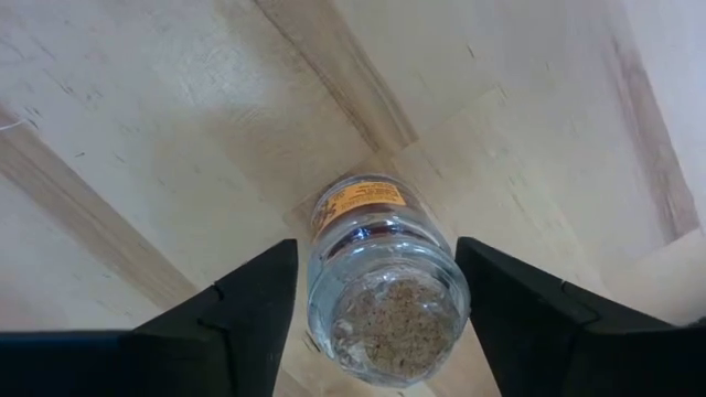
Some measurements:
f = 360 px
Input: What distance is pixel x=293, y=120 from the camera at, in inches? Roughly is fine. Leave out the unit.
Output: 5
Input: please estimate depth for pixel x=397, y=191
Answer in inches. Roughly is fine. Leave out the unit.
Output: 5
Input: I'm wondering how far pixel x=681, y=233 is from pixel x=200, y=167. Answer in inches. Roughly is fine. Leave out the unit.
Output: 7
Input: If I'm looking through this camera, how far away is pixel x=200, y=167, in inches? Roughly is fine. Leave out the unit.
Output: 5
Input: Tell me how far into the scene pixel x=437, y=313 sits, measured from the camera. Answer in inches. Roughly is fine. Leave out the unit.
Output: 3
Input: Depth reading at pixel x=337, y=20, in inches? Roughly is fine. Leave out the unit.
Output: 4
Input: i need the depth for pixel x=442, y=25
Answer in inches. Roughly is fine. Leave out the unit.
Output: 4
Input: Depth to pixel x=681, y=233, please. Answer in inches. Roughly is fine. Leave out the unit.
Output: 6
